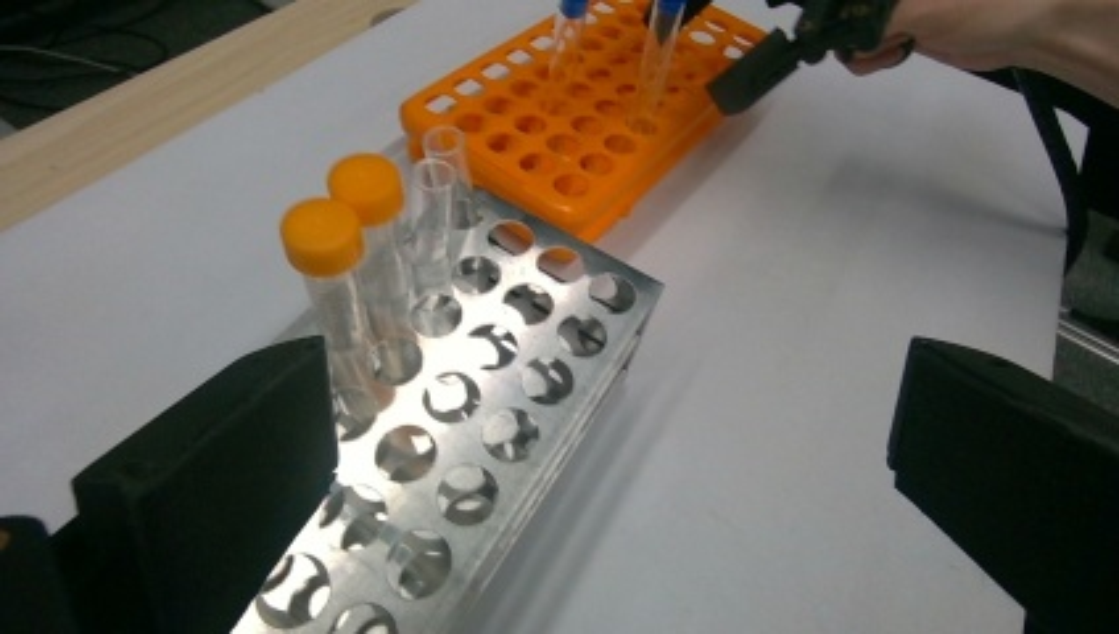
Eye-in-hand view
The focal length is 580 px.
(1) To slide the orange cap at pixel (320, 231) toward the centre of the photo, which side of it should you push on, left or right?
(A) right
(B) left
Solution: B
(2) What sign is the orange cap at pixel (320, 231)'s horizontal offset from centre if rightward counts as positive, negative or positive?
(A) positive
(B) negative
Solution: B
